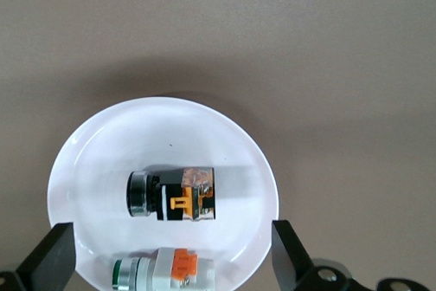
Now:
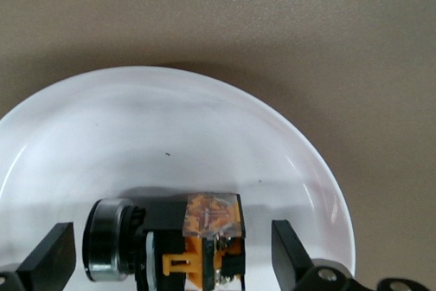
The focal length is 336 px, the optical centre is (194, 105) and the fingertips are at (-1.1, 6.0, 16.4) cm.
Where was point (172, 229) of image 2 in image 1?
[175, 183]
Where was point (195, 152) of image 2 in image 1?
[187, 143]
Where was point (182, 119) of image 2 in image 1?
[179, 124]
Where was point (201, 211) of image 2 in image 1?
[191, 176]
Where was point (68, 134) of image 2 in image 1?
[112, 135]
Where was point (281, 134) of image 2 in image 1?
[235, 132]
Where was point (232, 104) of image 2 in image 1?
[208, 116]
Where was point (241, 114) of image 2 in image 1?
[214, 121]
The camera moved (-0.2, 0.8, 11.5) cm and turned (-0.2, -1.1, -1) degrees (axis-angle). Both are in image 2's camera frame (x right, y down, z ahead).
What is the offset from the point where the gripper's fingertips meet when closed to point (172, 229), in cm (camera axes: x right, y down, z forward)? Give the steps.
Same point in image 1: (175, 183)
Lens distortion: small
Corrected for the turn = (175, 183) rotated by (0.2, 1.1, 1) degrees = (180, 181)
Disparity in y = 181 - 229 = -48 px
Pixels from centre = 181 - 105 = 76 px
Depth = (focal length * move down - pixels from centre * move ahead) / disparity = (336 * 0.8 - 76 * 11.5) / (-48) = (268.8 - 874) / (-48) = -605.2 / (-48) = 12.6 cm
Right of the camera = (x - centre x) * depth / focal length = (172 - 194) * 12.6 / 336 = -0.8 cm
Down from the camera = (y - centre y) * depth / focal length = (229 - 105) * 12.6 / 336 = 4.6 cm
From the fingertips = (right, down, depth) - fingertips = (-0.8, 4.6, 12.6) - (-1.1, 6.0, 16.4) = (0.3, -1.4, -3.8) cm
Between the fingers? maybe
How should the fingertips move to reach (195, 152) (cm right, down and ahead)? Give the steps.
Same point in image 1: (187, 143)
Lens distortion: small
Corrected for the turn = (187, 143) rotated by (0.2, 1.1, 1) degrees = (193, 142)
Disparity in y = 142 - 152 = -10 px
Pixels from centre = 142 - 105 = 37 px
Depth = (focal length * move down - pixels from centre * move ahead) / disparity = (336 * 0.8 - 37 * 11.5) / (-10) = (268.8 - 425.5) / (-10) = -156.7 / (-10) = 15.7 cm
Right of the camera = (x - centre x) * depth / focal length = (195 - 194) * 15.7 / 336 = 0.0 cm
Down from the camera = (y - centre y) * depth / focal length = (152 - 105) * 15.7 / 336 = 2.2 cm
From the fingertips = (right, down, depth) - fingertips = (0.0, 2.2, 15.7) - (-1.1, 6.0, 16.4) = (1.1, -3.8, -0.7) cm
Between the fingers? no
